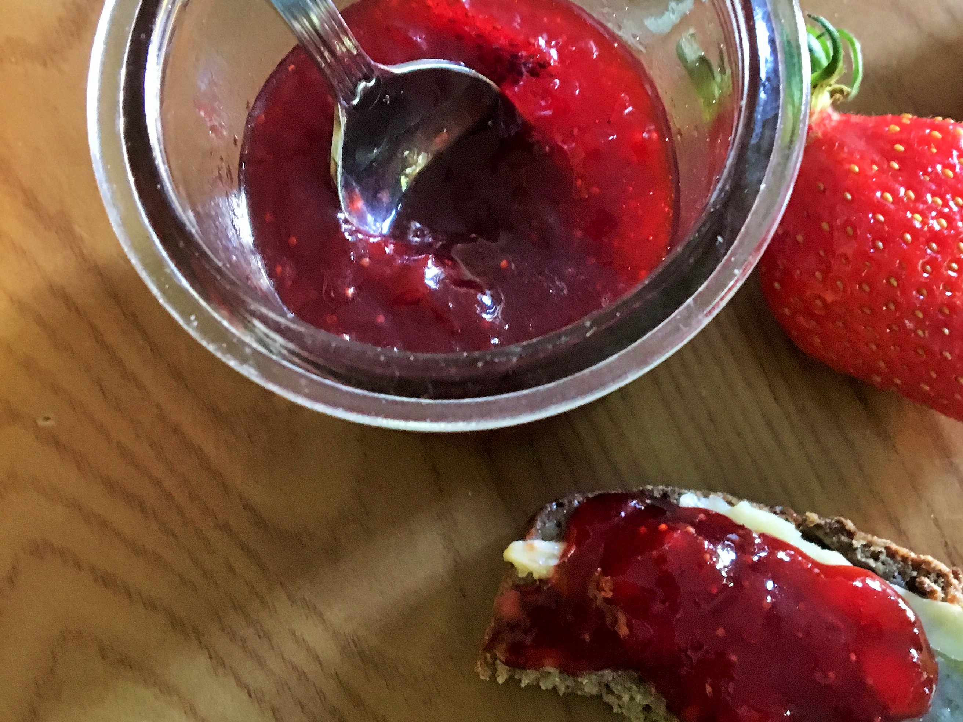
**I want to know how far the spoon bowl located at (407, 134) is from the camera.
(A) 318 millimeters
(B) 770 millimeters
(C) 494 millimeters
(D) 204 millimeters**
D

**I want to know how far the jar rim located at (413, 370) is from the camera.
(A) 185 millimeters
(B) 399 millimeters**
A

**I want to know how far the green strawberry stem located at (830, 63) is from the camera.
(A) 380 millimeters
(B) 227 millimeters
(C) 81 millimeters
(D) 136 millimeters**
B

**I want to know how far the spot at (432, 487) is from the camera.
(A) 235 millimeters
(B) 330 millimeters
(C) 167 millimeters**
A

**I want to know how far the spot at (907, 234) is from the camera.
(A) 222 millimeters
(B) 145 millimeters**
A

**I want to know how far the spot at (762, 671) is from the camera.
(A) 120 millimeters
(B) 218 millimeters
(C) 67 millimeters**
B

